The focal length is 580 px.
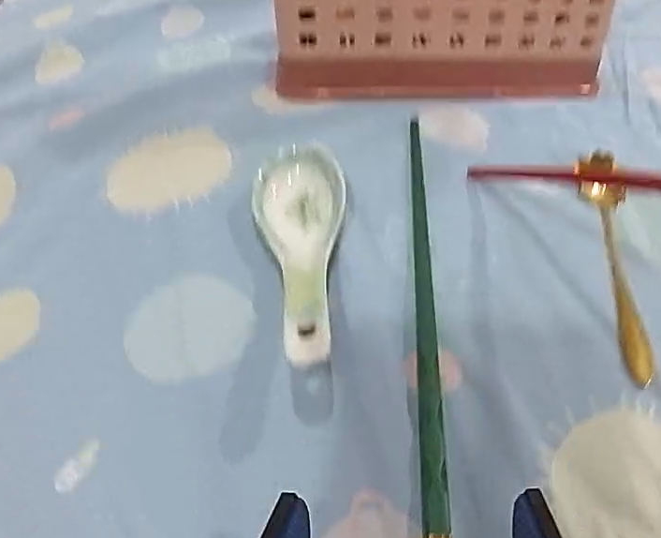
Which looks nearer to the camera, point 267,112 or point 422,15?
point 422,15

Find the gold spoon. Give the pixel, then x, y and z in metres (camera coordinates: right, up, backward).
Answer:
[620, 271], at (0.116, 0.002, -0.212)

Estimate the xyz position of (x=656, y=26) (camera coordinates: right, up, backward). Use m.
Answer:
(0.245, 0.202, -0.374)

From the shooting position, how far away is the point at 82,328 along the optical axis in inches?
8.00

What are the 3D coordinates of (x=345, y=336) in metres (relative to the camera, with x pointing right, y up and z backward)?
(0.005, -0.023, -0.194)

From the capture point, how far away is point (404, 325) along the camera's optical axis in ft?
0.64

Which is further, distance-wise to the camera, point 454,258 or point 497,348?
point 454,258

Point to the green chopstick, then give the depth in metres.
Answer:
(430, 383), 0.179 metres

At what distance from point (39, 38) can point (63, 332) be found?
0.29 metres

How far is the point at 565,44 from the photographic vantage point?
0.28 meters

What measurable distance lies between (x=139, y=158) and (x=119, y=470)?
16.3 cm

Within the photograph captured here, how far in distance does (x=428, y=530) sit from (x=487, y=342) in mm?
70

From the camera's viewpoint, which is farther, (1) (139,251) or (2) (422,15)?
(2) (422,15)

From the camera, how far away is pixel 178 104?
30.7 cm

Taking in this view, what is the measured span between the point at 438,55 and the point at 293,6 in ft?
0.26

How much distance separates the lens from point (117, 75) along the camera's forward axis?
1.100 feet

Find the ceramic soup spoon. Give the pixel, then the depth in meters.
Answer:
(301, 233), 0.224 meters

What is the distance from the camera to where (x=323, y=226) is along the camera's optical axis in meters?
0.22

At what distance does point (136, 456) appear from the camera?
16.7 cm

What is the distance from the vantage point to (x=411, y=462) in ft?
0.53
